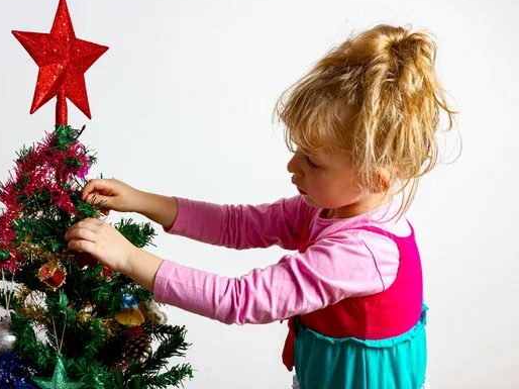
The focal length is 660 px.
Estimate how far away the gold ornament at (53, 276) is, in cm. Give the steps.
Edges: (43, 264), (61, 286)
Physical size ≈ 3.2 cm
Size in the image = √((61 − 43)² + (286 − 264)²) = 28 px
Depth = focal length × physical size ÷ size in the image = 660 × 3.2 ÷ 28 = 75.4 cm
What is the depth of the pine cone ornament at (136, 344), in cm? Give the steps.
Edges: (122, 348), (151, 348)
Physical size ≈ 3.8 cm
Size in the image = 151 − 122 = 29 px
Depth = focal length × physical size ÷ size in the image = 660 × 3.8 ÷ 29 = 86.5 cm
